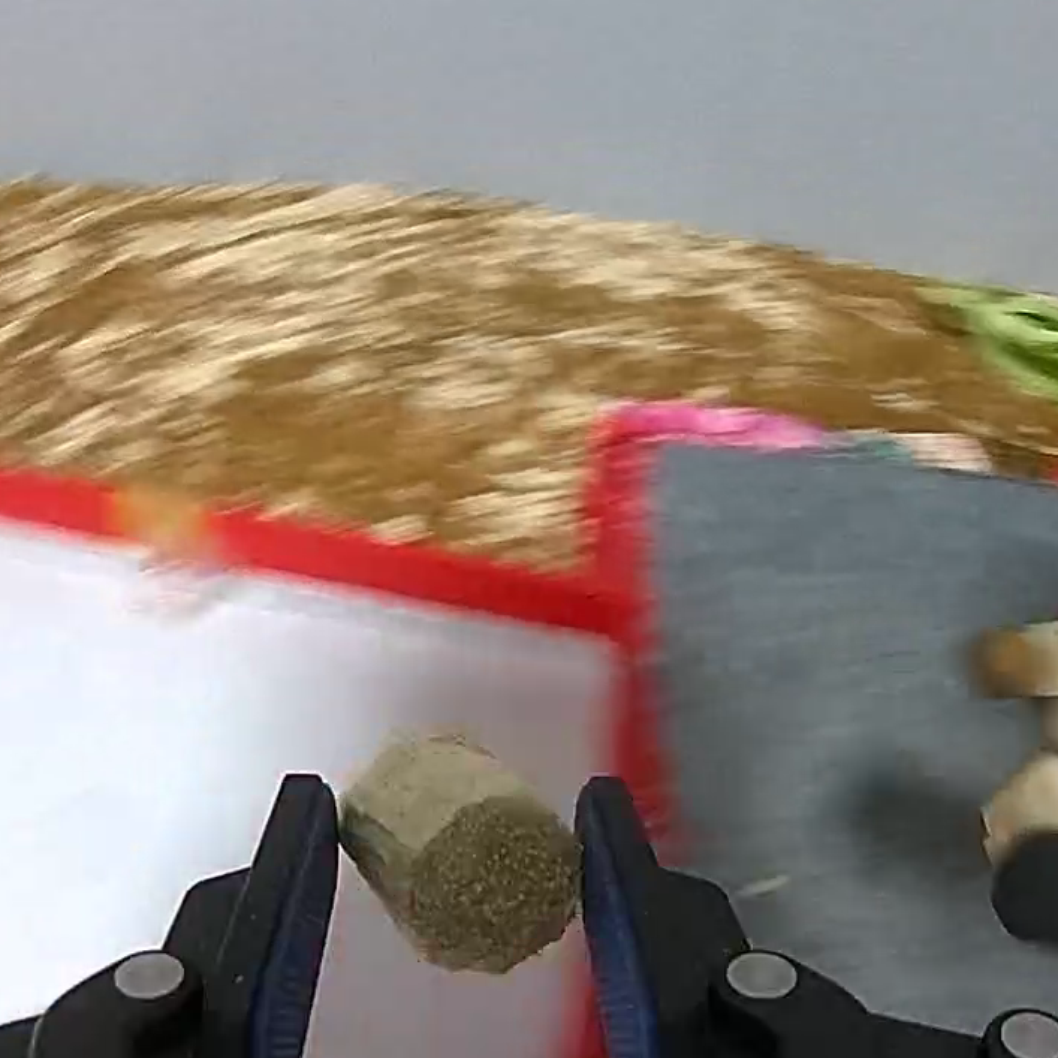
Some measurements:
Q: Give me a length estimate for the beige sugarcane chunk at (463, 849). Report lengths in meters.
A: 0.035 m
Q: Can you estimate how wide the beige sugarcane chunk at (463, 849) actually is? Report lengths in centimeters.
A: 2.5 cm
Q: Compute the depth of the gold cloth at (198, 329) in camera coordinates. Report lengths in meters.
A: 0.311 m
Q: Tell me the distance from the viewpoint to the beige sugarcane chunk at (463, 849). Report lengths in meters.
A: 0.113 m
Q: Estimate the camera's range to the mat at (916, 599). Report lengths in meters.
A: 0.258 m
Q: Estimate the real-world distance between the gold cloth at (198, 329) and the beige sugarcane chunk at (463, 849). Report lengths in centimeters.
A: 24.9 cm
